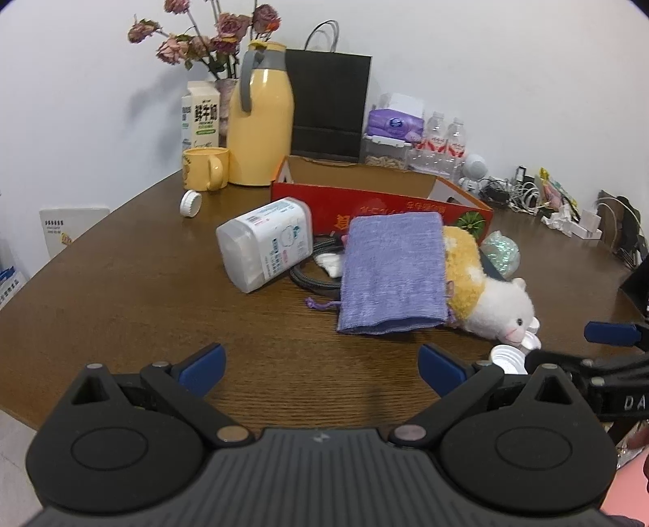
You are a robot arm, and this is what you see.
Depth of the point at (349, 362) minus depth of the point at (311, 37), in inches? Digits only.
-16.5

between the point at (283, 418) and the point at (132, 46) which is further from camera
point at (132, 46)

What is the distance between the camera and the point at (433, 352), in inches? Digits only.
4.9

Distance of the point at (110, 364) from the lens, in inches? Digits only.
7.2

